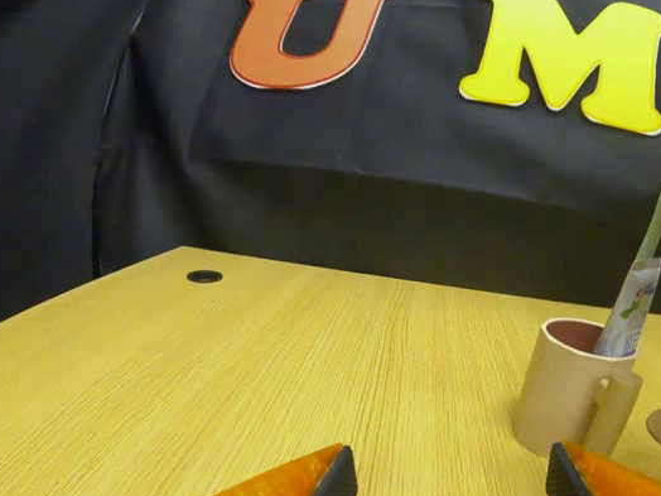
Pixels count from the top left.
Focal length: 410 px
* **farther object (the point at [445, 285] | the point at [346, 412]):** the point at [445, 285]
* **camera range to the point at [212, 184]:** 678mm
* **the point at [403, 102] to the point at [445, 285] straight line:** 338mm
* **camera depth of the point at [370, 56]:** 592mm
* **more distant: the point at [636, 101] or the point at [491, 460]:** the point at [636, 101]
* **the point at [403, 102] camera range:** 588mm
